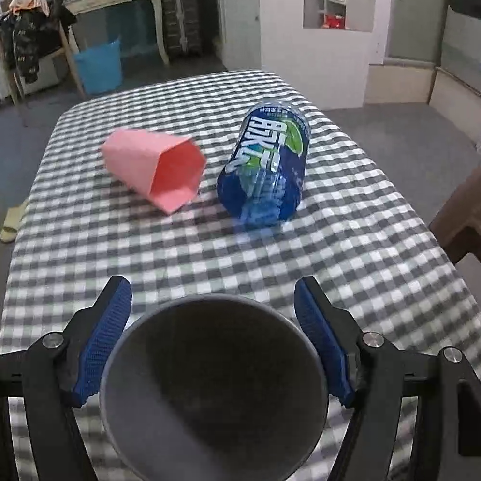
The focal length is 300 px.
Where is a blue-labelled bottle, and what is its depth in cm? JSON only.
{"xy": [264, 164], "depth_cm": 21.1}
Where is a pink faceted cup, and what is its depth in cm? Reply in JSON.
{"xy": [155, 169], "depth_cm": 24.7}
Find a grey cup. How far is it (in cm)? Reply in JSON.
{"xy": [213, 396], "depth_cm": 9.2}
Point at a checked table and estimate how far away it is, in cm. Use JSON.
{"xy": [344, 261], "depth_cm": 21.8}
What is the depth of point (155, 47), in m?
2.377
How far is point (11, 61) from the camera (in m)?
1.329
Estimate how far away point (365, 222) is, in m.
0.247
